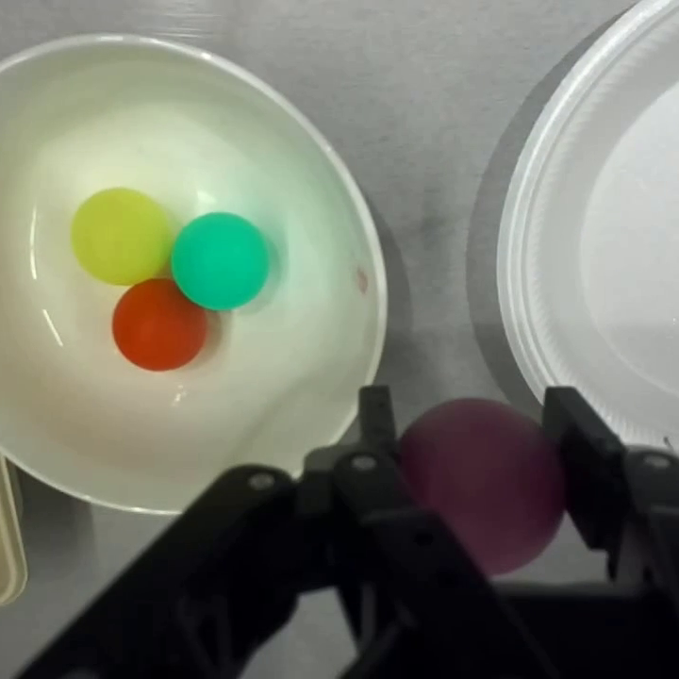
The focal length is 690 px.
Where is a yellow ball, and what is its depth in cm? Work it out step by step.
Position in the image: (119, 237)
Endpoints: (122, 188), (122, 285)
Size in the image = 285 - 188 = 97 px
Real size ≈ 3.9 cm
Distance from the camera = focal length · real size / size in the image = 690 · 3.9 / 97 = 27.7 cm
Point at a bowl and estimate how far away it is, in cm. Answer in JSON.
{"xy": [32, 387], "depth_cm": 28.8}
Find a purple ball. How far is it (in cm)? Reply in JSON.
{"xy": [481, 491], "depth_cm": 14.7}
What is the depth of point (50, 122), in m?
0.261
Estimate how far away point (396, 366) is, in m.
0.326
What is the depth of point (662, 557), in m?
0.093
